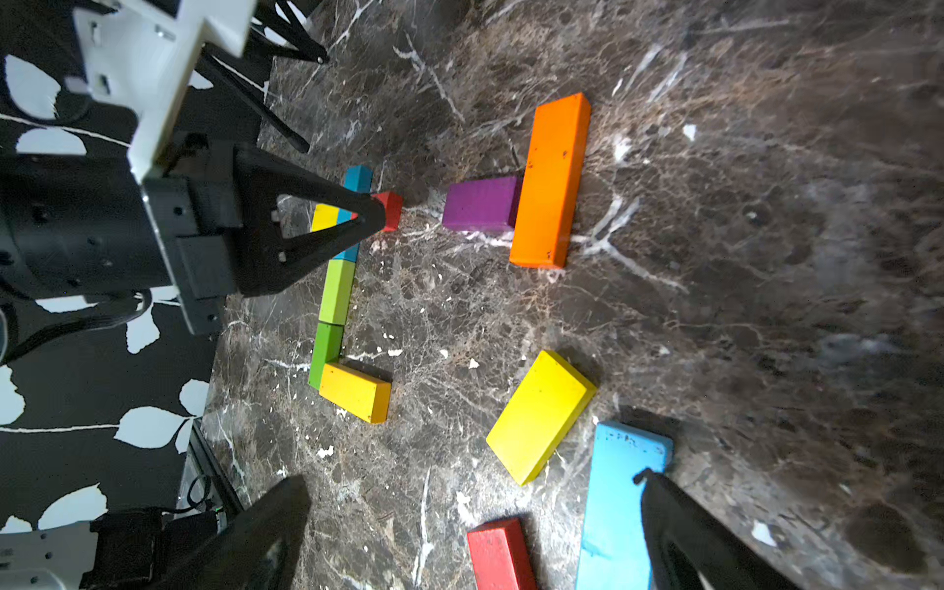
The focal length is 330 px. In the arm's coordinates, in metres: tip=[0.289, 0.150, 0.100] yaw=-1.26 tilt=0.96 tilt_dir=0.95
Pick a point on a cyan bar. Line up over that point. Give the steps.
Cyan bar: at (618, 505)
Spot straight below the gripper: (590, 452)
Gap right in the picture ≈ 0.016 m
Gap up in the picture ≈ -0.017 m
Picture right, in the arm's axes = (cos(yaw), sin(yaw)) = (cos(-1.26), sin(-1.26)) = (0.306, -0.952)
Picture up, in the arm's axes = (-sin(yaw), cos(yaw)) = (0.952, 0.306)
Move = gap right × picture right + gap up × picture up = 0.016 × (0.306, -0.952) + (-0.017) × (0.952, 0.306) = (-0.011, -0.020) m
New position = tip + move = (0.289, 0.150) + (-0.011, -0.020) = (0.278, 0.130) m
Length of the move = √((-0.011)² + (-0.020)²) = 0.023 m
Lined up before moving (within 0.02 m)? 0.023 ≥ 0.02, so no
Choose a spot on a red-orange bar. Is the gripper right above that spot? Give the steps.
Red-orange bar: at (497, 554)
Spot straight below the gripper: (590, 452)
Gap right in the picture ≈ -0.049 m
Gap up in the picture ≈ -0.051 m
Picture right, in the arm's axes = (cos(yaw), sin(yaw)) = (cos(-1.26), sin(-1.26)) = (0.306, -0.952)
Picture up, in the arm's axes = (-sin(yaw), cos(yaw)) = (0.952, 0.306)
Move = gap right × picture right + gap up × picture up = -0.049 × (0.306, -0.952) + (-0.051) × (0.952, 0.306) = (-0.064, 0.031) m
New position = tip + move = (0.289, 0.150) + (-0.064, 0.031) = (0.225, 0.181) m
Length of the move = √((-0.064)² + 0.031²) = 0.071 m
Lined up (within 0.02 m)? 0.071 ≥ 0.02, so no
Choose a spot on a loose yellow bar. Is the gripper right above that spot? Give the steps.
Loose yellow bar: at (542, 414)
Spot straight below the gripper: (590, 452)
Gap right in the picture ≈ -0.018 m
Gap up in the picture ≈ 0.017 m
Picture right, in the arm's axes = (cos(yaw), sin(yaw)) = (cos(-1.26), sin(-1.26)) = (0.306, -0.952)
Picture up, in the arm's axes = (-sin(yaw), cos(yaw)) = (0.952, 0.306)
Move = gap right × picture right + gap up × picture up = -0.018 × (0.306, -0.952) + 0.017 × (0.952, 0.306) = (0.011, 0.022) m
New position = tip + move = (0.289, 0.150) + (0.011, 0.022) = (0.300, 0.172) m
Length of the move = √(0.011² + 0.022²) = 0.025 m
Lined up (within 0.02 m)? 0.025 ≥ 0.02, so no
